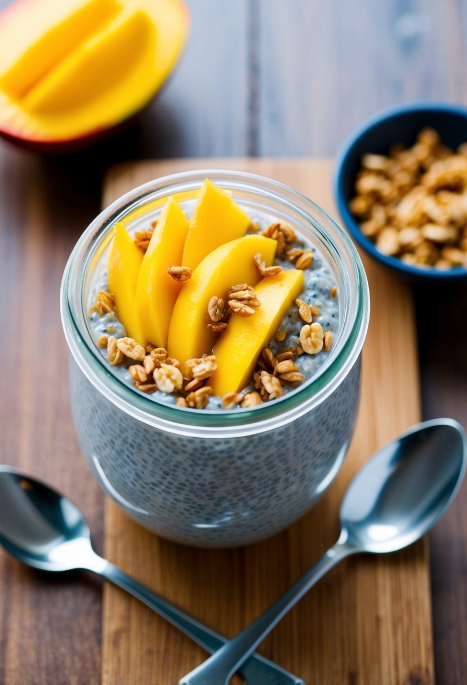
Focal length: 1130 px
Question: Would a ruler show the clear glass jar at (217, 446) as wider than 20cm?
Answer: nope

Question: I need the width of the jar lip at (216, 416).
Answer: approximately 8.9cm

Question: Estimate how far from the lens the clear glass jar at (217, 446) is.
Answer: approximately 32.4cm

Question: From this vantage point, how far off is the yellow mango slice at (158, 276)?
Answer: approximately 32.7cm

